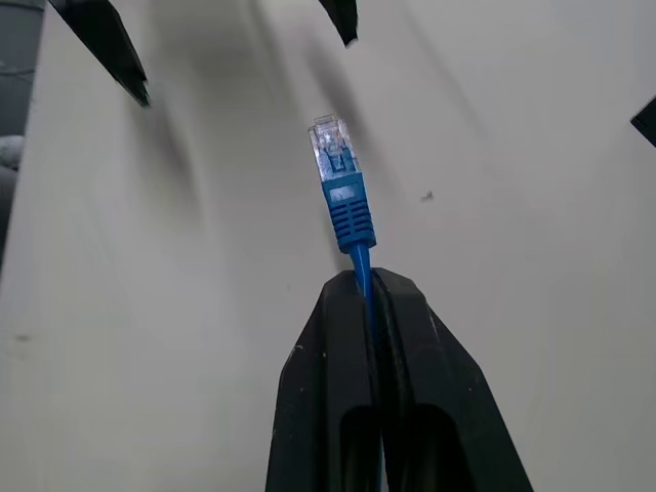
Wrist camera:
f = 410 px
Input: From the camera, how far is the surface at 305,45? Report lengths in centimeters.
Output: 21.4 cm
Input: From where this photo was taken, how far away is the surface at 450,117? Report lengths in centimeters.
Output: 19.8 cm
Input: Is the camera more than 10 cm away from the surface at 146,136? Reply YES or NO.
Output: YES
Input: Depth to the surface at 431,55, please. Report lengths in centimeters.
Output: 21.7 cm
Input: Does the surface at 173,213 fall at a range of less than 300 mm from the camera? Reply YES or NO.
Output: YES
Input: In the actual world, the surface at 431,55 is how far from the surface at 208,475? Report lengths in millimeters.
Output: 218 mm
